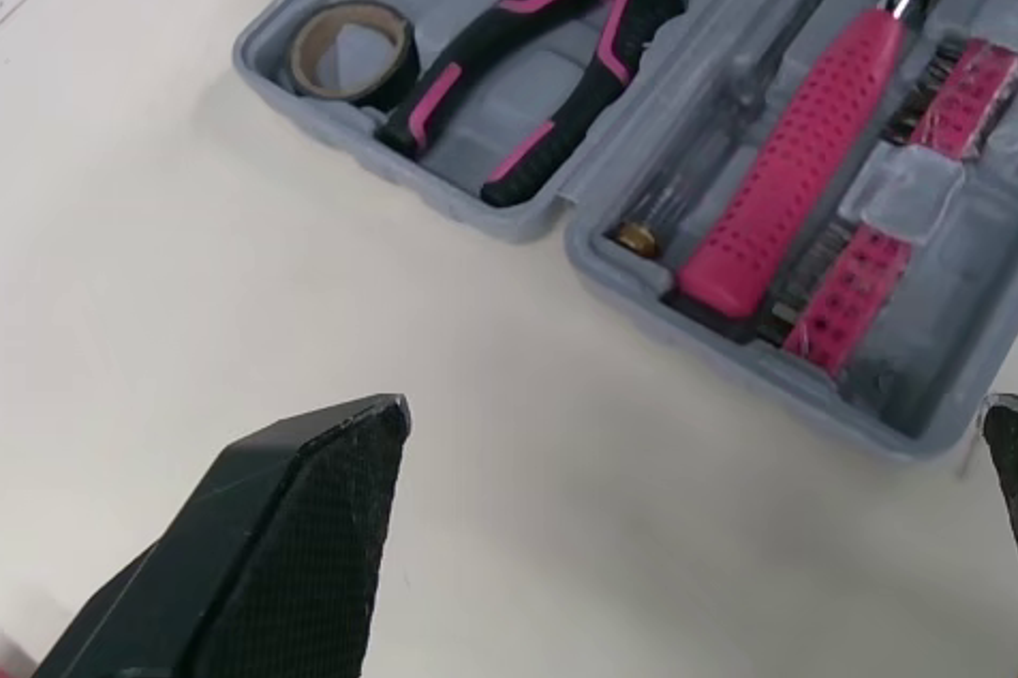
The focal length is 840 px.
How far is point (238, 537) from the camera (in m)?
0.064
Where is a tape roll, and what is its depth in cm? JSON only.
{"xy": [390, 82], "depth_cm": 26.9}
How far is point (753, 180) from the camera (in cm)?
24.7
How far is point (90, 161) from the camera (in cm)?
27.1
